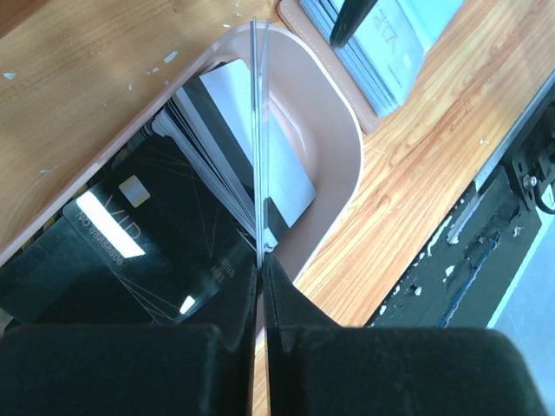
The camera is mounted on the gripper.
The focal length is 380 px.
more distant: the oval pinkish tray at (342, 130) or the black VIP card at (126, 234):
the oval pinkish tray
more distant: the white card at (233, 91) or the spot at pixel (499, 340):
the white card at (233, 91)
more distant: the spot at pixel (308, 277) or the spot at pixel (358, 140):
the spot at pixel (308, 277)
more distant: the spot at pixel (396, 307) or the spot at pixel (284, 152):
the spot at pixel (396, 307)
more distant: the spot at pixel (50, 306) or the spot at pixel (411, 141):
the spot at pixel (411, 141)
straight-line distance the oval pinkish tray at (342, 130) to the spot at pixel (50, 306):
158 millimeters
